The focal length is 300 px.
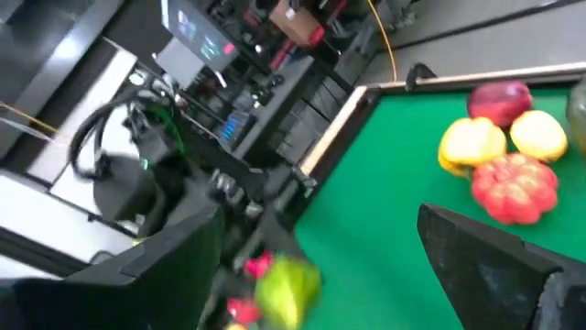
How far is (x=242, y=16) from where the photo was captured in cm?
323.0

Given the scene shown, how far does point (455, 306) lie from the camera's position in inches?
3.43

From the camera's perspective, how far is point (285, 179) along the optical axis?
1.051 ft

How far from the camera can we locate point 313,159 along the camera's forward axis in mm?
873

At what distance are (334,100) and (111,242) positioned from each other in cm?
275.3

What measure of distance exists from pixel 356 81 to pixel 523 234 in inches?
121.32

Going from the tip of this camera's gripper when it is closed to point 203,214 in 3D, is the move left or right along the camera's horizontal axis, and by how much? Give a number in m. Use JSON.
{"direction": "left", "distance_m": 0.041}

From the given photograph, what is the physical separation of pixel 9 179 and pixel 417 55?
389.9 cm

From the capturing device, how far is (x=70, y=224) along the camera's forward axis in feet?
9.427

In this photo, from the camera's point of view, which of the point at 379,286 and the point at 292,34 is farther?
the point at 292,34

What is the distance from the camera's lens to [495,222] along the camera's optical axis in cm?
37.3

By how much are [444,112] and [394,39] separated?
2912 mm

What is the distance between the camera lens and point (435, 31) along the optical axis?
2.518m

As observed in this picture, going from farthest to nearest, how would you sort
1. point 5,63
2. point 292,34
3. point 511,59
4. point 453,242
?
point 5,63
point 292,34
point 511,59
point 453,242

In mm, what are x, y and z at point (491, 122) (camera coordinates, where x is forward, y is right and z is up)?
(395, 259, 59)

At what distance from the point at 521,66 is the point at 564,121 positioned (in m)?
1.571

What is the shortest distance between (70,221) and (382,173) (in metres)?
3.348

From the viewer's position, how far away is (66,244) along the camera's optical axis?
9.180 ft

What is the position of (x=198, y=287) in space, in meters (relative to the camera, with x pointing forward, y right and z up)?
(0.085, -0.029, -0.035)

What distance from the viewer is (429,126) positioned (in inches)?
22.60

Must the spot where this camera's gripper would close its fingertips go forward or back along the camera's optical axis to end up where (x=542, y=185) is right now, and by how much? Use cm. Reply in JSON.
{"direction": "forward", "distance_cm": 19.8}

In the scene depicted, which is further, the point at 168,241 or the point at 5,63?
the point at 5,63

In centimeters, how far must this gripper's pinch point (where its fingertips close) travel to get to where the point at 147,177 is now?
22.6

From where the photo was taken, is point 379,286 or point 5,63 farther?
point 5,63

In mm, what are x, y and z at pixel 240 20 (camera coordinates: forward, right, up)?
(3234, -629, 1592)

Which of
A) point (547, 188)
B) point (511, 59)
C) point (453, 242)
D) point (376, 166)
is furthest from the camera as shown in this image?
point (511, 59)

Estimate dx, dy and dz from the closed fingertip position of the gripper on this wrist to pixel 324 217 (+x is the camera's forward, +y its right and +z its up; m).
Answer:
(0.569, 0.051, -0.099)
